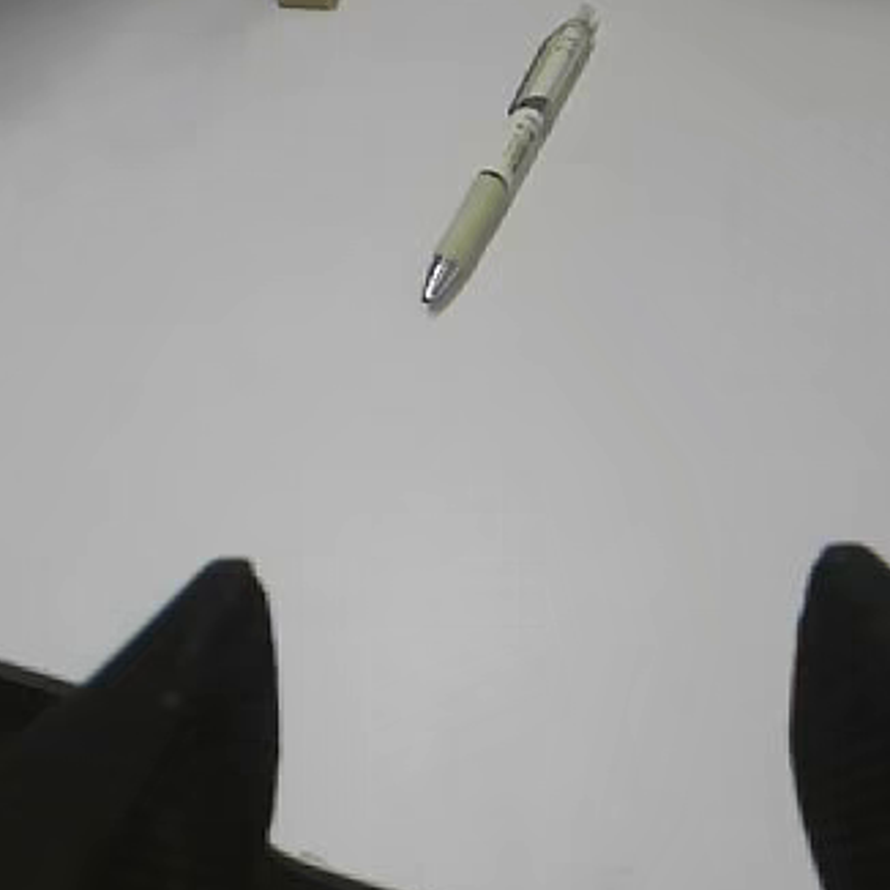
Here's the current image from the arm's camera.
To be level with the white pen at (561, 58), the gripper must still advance thirty-eight centimetres.
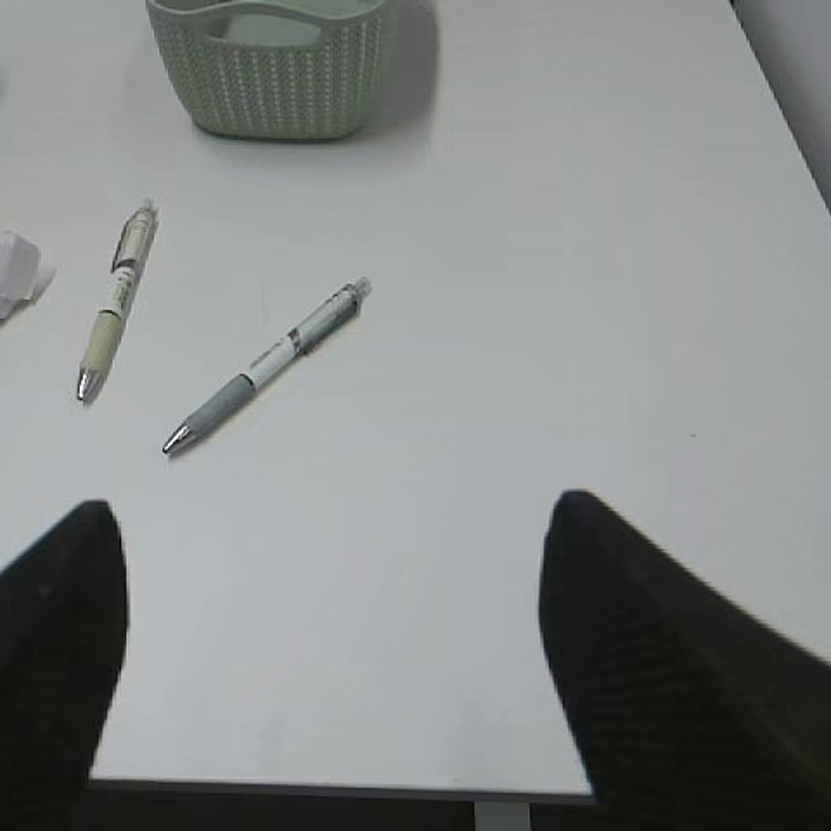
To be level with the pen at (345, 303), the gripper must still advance thirty-two centimetres.
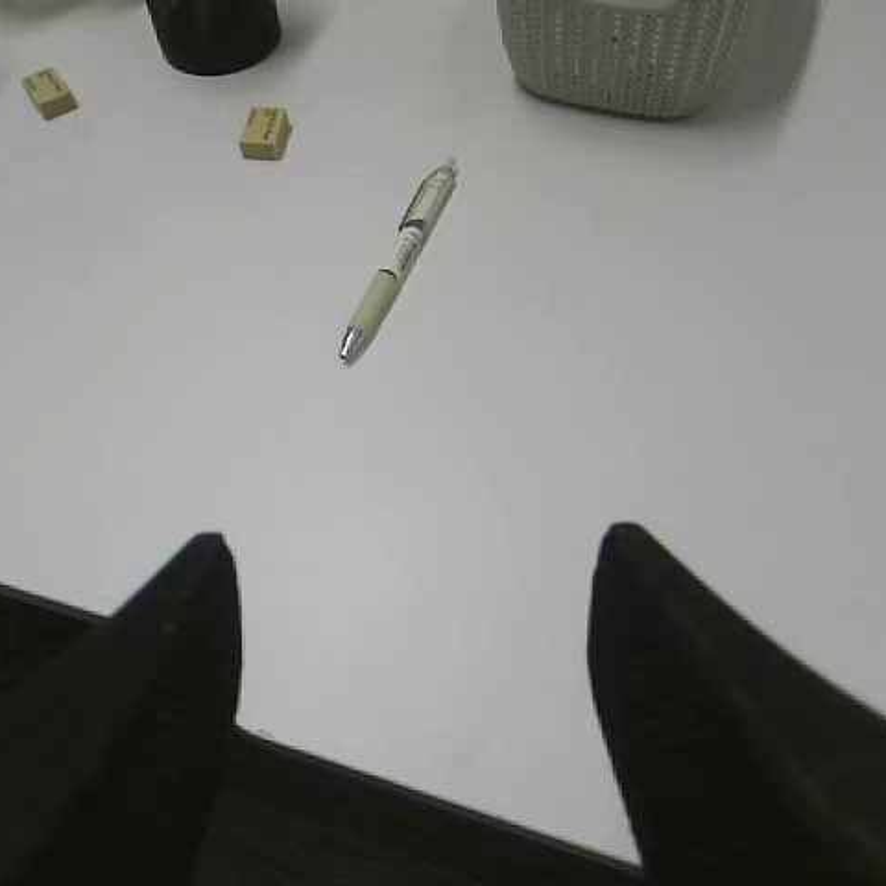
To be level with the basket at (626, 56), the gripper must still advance forty centimetres.
